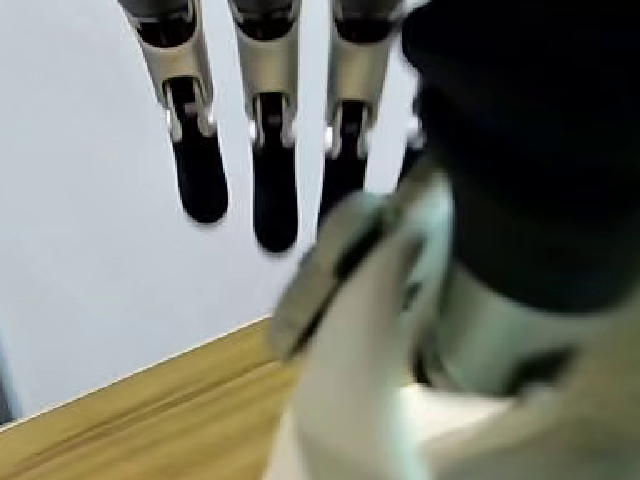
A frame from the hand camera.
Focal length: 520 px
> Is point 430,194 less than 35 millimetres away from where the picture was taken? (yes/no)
no
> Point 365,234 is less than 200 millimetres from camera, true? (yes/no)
yes
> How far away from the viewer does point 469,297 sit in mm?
around 72 millimetres
